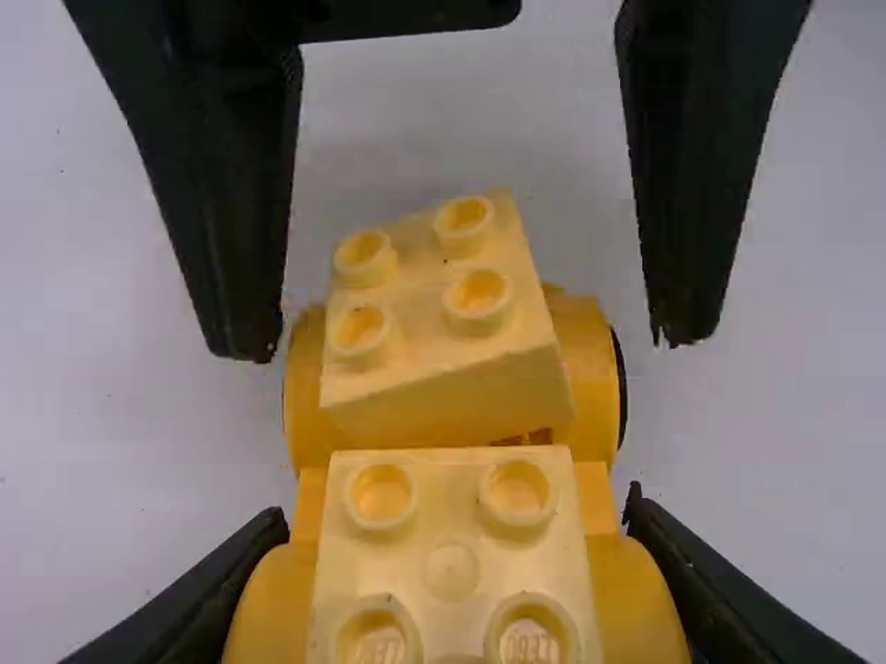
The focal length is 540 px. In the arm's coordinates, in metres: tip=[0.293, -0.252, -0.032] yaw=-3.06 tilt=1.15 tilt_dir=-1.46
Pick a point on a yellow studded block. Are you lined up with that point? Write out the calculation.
Yellow studded block: at (440, 349)
Going straight down, the gripper lands at: (457, 533)
Gap right in the image ~ 0.001 m
Gap up in the image ~ 0.011 m
Image right, in the arm's axes = (cos(yaw), sin(yaw)) = (cos(-3.06), sin(-3.06)) = (-0.997, -0.082)
Image up, in the arm's axes = (-sin(yaw), cos(yaw)) = (0.082, -0.997)
Move = gap right * image right + gap up * image up = 0.001 * (-0.997, -0.082) + 0.011 * (0.082, -0.997) = (0.000, -0.011) m
New position = tip + move = (0.293, -0.252) + (0.000, -0.011) = (0.293, -0.263) m
Distance to move = sqrt(0.000**2 + (-0.011)**2) = 0.011 m
Lined up (within 0.02 m)? 0.011 < 0.02, so yes
